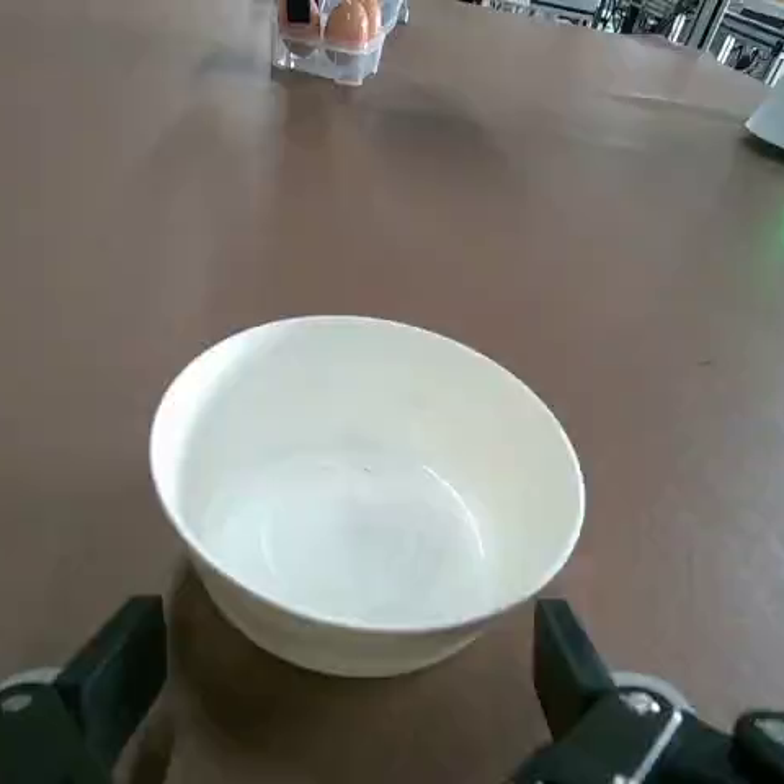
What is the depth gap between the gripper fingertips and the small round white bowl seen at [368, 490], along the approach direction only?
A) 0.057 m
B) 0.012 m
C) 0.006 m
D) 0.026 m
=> A)
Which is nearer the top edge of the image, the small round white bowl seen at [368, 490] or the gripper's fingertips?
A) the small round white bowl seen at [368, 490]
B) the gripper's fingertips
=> A)
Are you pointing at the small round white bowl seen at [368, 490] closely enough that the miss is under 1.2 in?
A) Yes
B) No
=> A)
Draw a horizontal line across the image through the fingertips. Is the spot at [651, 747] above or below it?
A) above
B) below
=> B)
